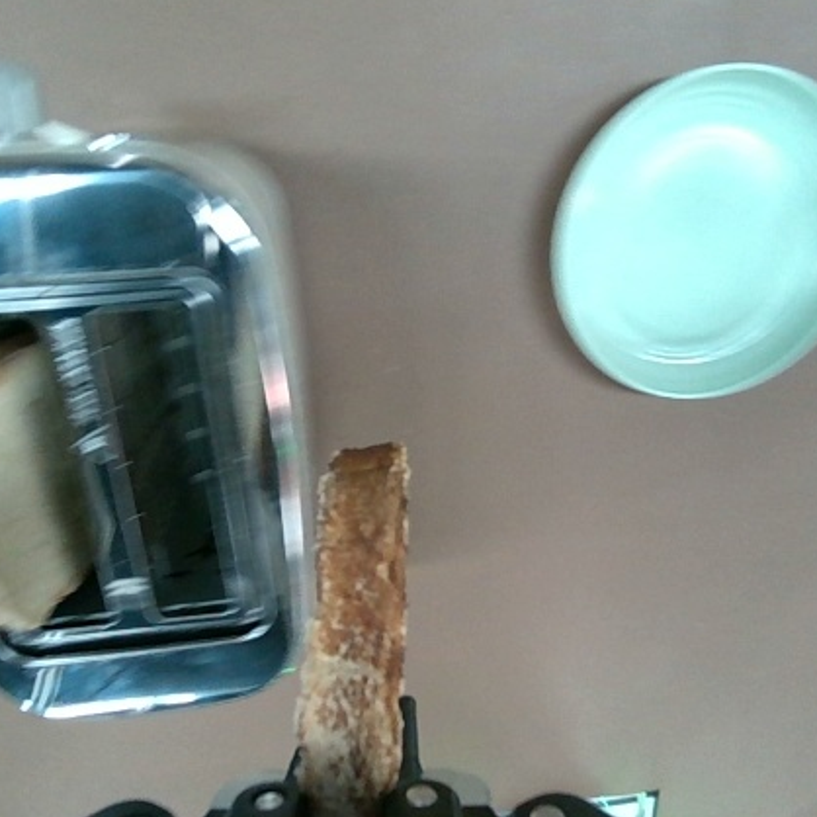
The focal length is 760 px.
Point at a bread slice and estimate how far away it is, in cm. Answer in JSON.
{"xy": [356, 642], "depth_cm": 12.9}
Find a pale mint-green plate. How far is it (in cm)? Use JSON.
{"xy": [722, 206], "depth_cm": 46.5}
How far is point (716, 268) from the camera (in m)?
0.48
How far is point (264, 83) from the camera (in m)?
0.41
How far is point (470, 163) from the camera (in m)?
0.44
